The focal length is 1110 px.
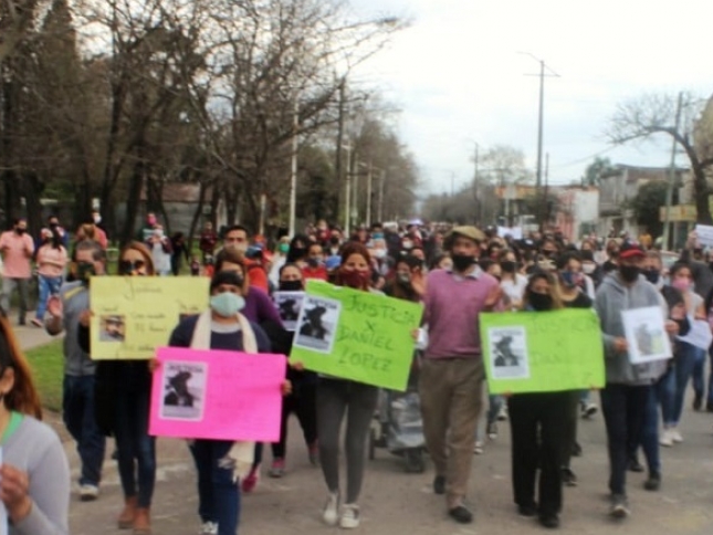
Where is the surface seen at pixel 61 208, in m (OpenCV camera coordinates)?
(-20.37, -4.07, 77.09)

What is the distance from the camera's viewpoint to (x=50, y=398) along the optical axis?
39.4 ft

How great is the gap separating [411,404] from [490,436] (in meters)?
1.84

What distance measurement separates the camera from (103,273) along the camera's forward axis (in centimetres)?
758

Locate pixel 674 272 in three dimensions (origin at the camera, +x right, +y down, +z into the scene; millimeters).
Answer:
(3237, 50, 11207)

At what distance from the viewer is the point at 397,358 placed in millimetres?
7453

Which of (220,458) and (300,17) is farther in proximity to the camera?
(300,17)

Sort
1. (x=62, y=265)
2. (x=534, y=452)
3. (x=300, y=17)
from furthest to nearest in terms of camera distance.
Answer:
1. (x=300, y=17)
2. (x=62, y=265)
3. (x=534, y=452)

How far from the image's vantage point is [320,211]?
2761 inches

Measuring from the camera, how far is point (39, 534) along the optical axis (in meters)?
3.01

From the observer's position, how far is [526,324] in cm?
747

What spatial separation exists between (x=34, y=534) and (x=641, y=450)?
7.87 metres

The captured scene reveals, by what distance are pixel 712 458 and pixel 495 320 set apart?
3436 mm

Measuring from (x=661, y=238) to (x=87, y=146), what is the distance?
45.5m

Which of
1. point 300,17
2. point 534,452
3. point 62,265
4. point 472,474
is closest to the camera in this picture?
point 534,452

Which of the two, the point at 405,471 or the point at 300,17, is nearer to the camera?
the point at 405,471

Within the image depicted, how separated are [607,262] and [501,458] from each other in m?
4.76

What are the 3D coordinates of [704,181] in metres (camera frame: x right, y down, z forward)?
(14.33, -3.53, 45.45)

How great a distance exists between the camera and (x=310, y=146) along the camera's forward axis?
41798 mm

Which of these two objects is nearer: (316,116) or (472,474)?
(472,474)

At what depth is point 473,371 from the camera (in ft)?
24.7

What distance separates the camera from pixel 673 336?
884 centimetres

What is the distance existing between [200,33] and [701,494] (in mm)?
21126
